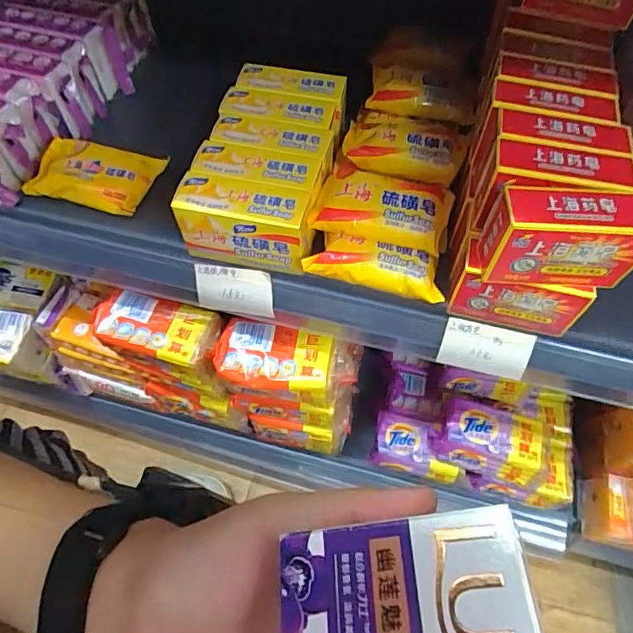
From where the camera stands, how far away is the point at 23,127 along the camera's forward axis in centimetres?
42.6

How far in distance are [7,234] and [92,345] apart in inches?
6.30

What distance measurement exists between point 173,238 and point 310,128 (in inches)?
5.93

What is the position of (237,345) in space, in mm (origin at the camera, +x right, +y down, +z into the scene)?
(-75, 27, 465)

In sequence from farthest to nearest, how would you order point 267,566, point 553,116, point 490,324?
point 490,324, point 553,116, point 267,566

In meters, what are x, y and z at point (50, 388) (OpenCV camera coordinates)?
(-0.373, 0.100, 0.693)

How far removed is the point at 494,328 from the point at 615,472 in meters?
0.335

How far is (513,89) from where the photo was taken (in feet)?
1.105

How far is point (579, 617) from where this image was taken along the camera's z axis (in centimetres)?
67.7

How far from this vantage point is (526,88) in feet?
1.103

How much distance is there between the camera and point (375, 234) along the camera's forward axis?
37.2 cm

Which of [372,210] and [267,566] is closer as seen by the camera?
[267,566]

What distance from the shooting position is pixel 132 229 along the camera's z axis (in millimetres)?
424

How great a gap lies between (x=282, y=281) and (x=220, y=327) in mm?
107

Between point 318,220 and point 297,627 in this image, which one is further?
point 318,220

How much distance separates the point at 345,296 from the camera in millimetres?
393

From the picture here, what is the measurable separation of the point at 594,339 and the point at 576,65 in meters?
0.216

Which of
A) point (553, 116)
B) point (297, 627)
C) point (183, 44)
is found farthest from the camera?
point (183, 44)

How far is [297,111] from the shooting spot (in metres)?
0.417

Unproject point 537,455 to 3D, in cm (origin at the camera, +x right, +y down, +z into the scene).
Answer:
(24.6, 15.3, 52.5)

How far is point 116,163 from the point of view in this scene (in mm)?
439

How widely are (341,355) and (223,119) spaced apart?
0.237 metres

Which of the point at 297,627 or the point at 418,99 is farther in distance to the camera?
the point at 418,99
